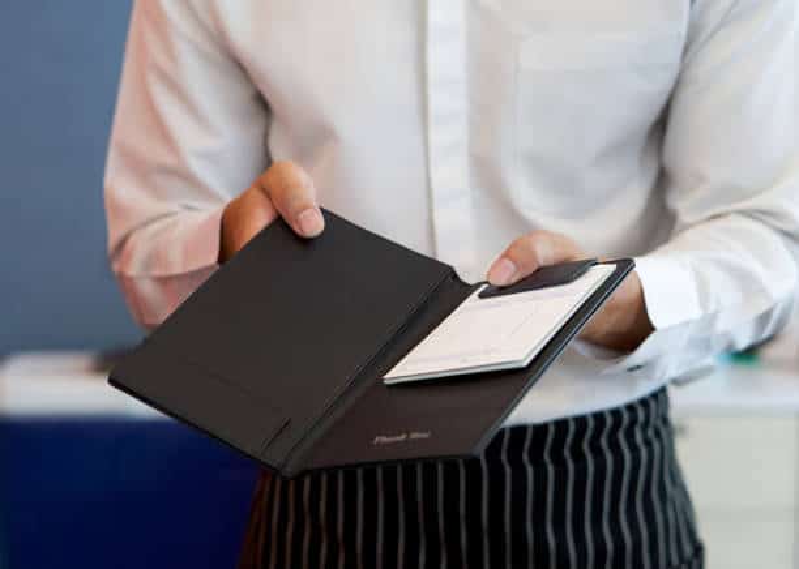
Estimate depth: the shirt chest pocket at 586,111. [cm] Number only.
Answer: 157.0
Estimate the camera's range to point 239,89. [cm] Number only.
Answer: 165.0
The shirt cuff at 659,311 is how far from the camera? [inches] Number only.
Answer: 57.6
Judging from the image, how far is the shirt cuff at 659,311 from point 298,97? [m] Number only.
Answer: 0.352
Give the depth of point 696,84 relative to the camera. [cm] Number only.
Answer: 156.5
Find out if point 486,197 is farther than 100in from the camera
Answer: no
